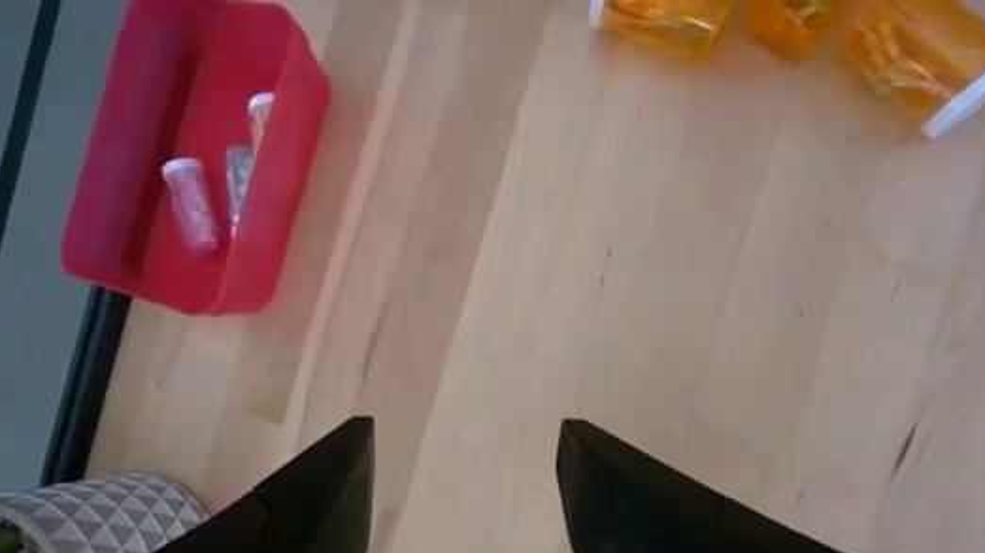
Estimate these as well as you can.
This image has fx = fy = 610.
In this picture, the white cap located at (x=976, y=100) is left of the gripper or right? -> Pretty sure it's right.
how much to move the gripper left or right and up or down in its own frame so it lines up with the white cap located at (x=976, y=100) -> Move the gripper 24.9cm right and 6.7cm up.
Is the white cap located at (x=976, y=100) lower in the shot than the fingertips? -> No.
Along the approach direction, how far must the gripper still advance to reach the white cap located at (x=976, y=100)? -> Still 20.6cm.
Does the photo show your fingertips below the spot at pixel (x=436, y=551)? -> No.
